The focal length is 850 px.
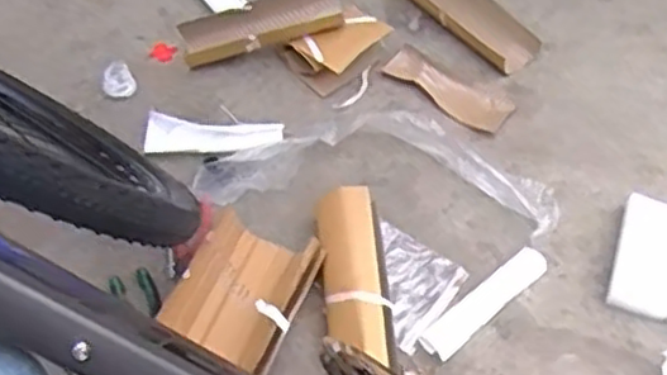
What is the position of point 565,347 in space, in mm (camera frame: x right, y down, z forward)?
(300, 208, 1100)

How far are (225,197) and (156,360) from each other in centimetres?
69.1

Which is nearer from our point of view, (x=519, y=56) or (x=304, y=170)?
(x=304, y=170)

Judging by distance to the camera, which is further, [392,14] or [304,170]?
[392,14]

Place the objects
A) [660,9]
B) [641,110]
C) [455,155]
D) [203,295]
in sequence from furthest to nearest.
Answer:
[660,9] > [641,110] > [455,155] > [203,295]

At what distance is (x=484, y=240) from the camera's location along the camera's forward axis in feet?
3.918

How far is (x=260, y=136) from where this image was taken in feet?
4.151

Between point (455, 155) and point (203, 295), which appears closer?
point (203, 295)

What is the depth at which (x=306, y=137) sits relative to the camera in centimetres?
123.8

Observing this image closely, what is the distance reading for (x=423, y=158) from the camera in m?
1.271

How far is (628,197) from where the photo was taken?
123.4cm

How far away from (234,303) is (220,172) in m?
0.206

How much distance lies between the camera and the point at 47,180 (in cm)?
67.8

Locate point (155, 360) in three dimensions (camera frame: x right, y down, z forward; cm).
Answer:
(-11.1, 10.7, 52.5)

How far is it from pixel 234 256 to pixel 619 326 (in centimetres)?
51.7

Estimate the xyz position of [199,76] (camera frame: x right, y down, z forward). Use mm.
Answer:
(-211, -174, 1331)

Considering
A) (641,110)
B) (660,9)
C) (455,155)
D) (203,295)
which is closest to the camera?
(203,295)

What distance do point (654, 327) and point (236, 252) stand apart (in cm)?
56.2

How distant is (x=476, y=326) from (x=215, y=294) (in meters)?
0.340

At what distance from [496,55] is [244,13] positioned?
41.8 cm

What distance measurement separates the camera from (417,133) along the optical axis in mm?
1230

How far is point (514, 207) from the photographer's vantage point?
1206 millimetres

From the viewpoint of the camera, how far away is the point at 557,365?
3.560ft
